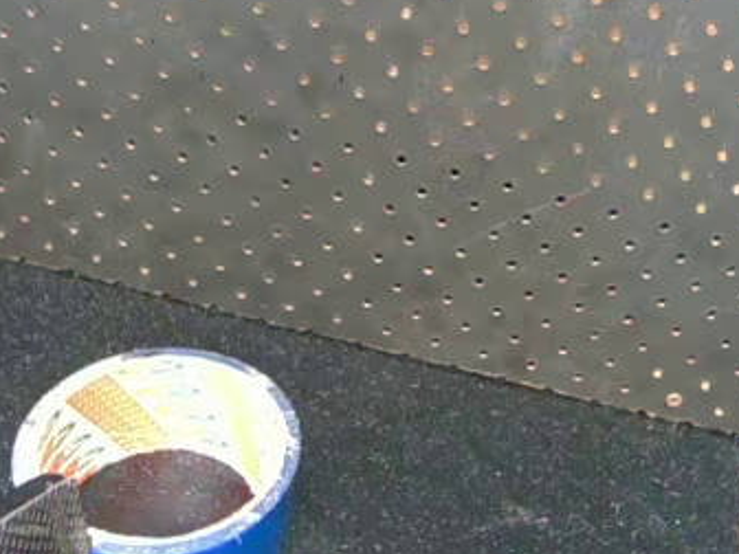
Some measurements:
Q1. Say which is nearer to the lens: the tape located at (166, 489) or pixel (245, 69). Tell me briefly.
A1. The tape located at (166, 489) is nearer.

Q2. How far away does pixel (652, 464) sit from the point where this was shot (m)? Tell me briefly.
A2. Around 0.347 m.

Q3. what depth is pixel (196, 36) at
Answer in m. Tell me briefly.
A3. The camera is 0.329 m from pixel (196, 36).

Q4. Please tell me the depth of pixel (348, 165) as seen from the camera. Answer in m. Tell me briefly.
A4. The camera is 0.345 m from pixel (348, 165).

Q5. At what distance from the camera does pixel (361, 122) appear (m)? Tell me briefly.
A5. I'd estimate 0.335 m.

